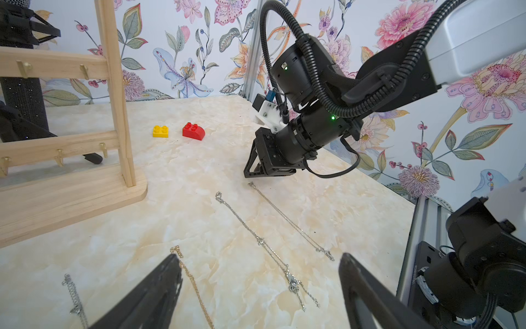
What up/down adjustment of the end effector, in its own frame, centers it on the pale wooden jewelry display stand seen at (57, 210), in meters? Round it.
0.07 meters down
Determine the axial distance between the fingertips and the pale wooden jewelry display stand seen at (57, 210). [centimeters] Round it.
12 centimeters
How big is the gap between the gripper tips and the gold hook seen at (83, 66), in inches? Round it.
10 inches
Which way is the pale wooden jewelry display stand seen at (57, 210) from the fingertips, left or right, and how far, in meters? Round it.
0.26 meters left
